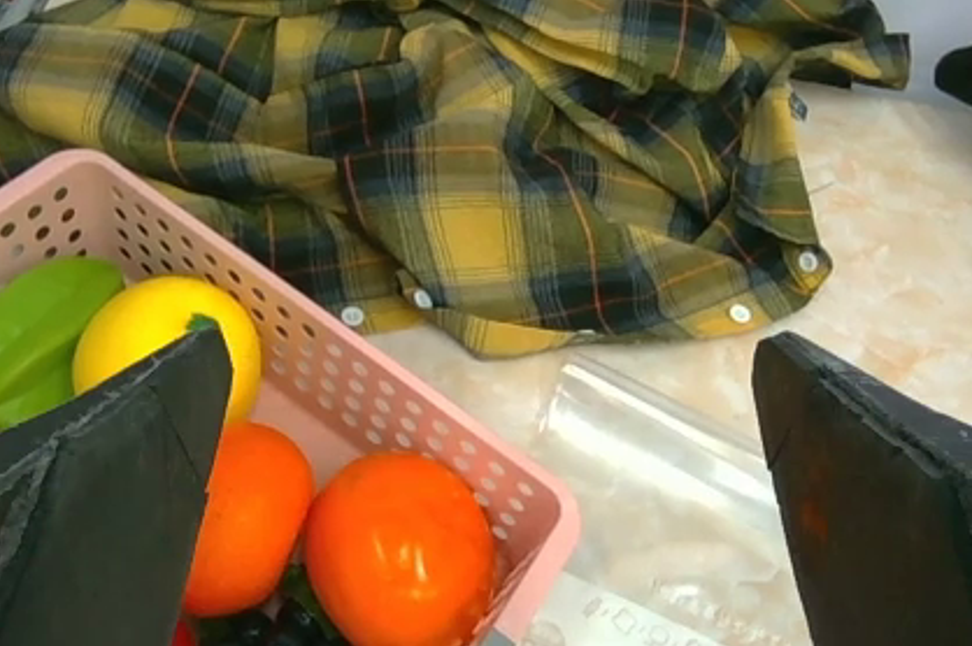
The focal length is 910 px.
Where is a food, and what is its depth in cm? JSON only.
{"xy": [398, 544], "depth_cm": 35.5}
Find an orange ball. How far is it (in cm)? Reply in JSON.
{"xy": [259, 491], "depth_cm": 35.5}
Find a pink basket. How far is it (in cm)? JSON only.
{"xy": [342, 398], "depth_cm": 42.3}
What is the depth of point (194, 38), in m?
0.553
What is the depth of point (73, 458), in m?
0.096
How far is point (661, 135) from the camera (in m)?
0.565
